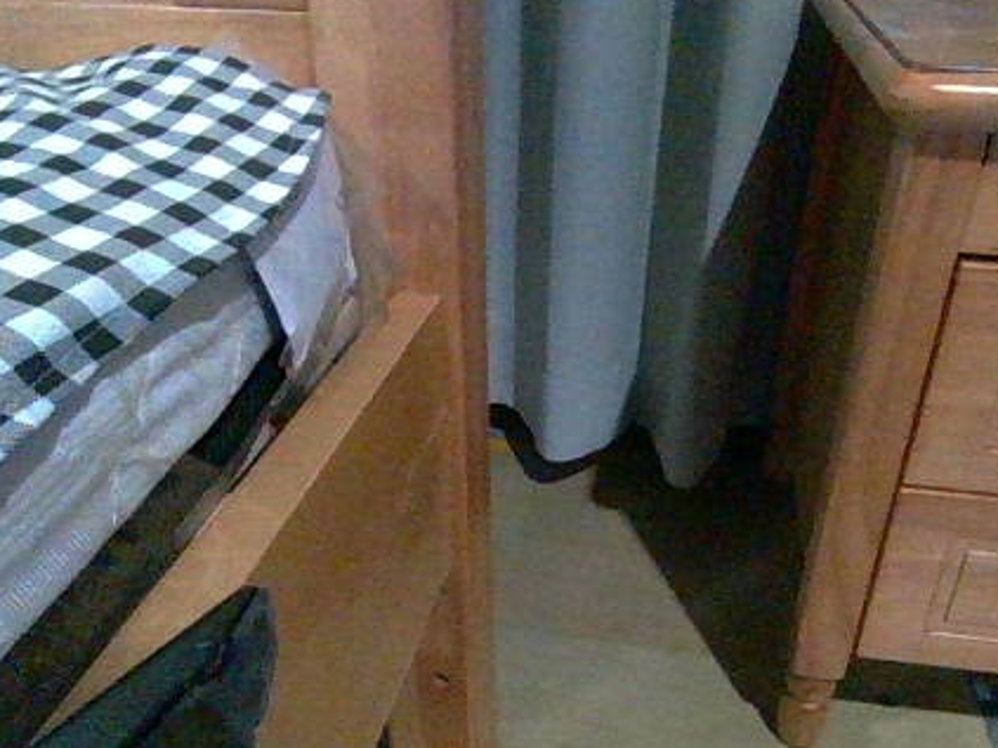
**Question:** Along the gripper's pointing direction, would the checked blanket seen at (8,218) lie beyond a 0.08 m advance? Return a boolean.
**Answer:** True

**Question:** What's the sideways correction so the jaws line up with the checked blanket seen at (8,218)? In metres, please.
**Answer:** left: 0.158

